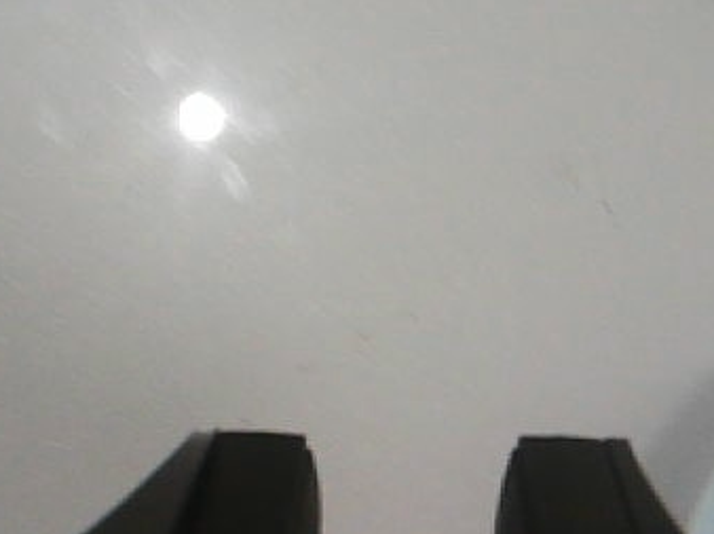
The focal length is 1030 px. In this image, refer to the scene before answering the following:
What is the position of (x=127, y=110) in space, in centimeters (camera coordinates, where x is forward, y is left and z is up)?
(35.9, 7.8, 5.3)

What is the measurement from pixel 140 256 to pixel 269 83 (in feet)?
0.237

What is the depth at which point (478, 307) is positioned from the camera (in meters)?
0.325

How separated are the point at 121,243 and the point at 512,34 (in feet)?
0.483

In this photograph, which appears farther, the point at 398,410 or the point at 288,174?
the point at 288,174

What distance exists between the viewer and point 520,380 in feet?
1.042

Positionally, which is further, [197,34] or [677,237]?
[197,34]

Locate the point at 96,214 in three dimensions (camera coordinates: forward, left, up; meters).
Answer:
(0.353, 0.087, 0.018)

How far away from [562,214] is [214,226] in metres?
0.114

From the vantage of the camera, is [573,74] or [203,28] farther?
[203,28]

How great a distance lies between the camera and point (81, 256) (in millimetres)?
350

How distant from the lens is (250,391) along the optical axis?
0.331 m

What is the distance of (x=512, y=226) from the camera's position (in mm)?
329

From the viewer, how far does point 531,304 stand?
322 mm

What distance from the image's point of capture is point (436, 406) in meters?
0.320

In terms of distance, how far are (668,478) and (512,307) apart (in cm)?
6.9

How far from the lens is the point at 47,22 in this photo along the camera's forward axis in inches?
14.61

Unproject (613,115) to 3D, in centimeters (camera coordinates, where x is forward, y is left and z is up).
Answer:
(33.1, -8.3, 4.9)

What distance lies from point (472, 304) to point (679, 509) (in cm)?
8.7

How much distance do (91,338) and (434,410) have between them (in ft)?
0.375

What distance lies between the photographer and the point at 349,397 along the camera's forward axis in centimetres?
32.5
